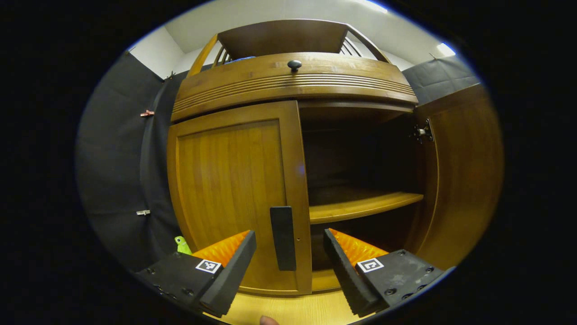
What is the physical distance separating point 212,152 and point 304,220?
0.579 ft

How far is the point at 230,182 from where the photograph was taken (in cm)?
19.7

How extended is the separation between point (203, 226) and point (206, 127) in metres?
0.193

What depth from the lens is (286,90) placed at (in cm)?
18.5

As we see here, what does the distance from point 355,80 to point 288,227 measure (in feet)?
0.921

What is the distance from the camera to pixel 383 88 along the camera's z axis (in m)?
0.180

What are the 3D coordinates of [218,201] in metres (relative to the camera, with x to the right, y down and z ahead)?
(-0.109, 0.065, 0.199)

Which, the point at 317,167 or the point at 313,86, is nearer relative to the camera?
the point at 313,86

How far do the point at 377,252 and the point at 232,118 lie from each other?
0.245m

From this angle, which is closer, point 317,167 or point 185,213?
point 185,213

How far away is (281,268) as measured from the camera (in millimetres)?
182

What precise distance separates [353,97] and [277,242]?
27.9 centimetres

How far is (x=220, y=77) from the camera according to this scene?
0.624ft

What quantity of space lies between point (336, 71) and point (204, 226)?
37.6 cm

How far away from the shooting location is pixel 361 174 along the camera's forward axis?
492 mm

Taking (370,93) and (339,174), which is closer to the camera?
(370,93)

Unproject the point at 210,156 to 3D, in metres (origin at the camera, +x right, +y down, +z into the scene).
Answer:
(-0.118, -0.013, 0.197)

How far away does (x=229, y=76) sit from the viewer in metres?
0.190

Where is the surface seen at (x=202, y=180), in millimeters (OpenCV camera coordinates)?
(-137, 29, 199)

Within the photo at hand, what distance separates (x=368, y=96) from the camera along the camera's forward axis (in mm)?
185

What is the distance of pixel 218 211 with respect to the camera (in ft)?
0.655
